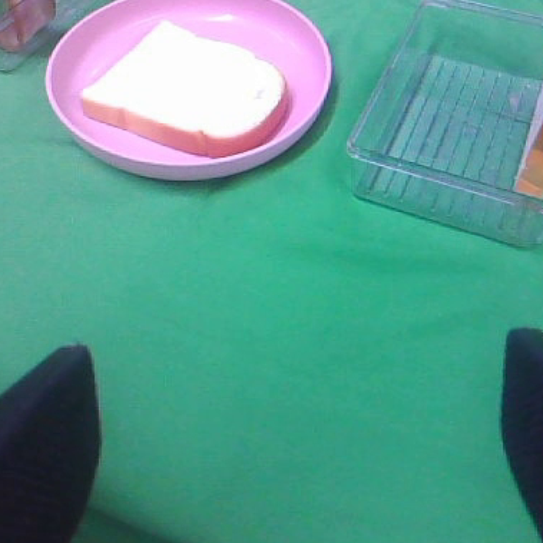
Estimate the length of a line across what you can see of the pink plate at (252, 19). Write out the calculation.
Physical size ~ 20.1 cm
Opposite edges: (46, 82), (328, 82)
Size in the image = 328 - 46 = 282 px
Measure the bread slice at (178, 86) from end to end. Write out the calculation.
Physical size ~ 12.9 cm
Opposite edges: (115, 64), (278, 123)
Size in the image = sqrt((278 - 115)**2 + (123 - 64)**2) = 173 px
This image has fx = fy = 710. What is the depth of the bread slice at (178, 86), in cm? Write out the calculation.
Distance = focal length * physical size / size in the image = 710 * 12.9 / 173 = 52.9 cm
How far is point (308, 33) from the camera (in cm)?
55.5
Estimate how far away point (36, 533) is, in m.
0.094
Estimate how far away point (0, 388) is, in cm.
38.7
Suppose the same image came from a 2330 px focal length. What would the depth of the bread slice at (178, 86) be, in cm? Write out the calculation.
Distance = focal length * physical size / size in the image = 2330 * 12.9 / 173 = 173.7 cm
